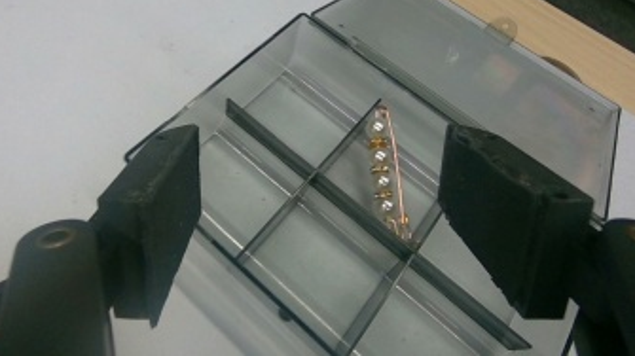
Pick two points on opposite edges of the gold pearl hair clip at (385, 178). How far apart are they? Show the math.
True size ≈ 6.8 cm
Edge pixels: (375, 111), (394, 233)
Apparent size = sqrt((394 - 375)^2 + (233 - 111)^2) = 123 px
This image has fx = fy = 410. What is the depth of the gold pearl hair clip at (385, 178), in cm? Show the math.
Distance = focal length * true size / apparent size = 410 * 6.8 / 123 = 22.7 cm
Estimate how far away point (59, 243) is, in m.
0.06
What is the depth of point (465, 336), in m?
0.19
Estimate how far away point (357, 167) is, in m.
0.23
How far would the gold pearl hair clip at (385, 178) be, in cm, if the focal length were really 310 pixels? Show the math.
Distance = focal length * true size / apparent size = 310 * 6.8 / 123 = 17.1 cm
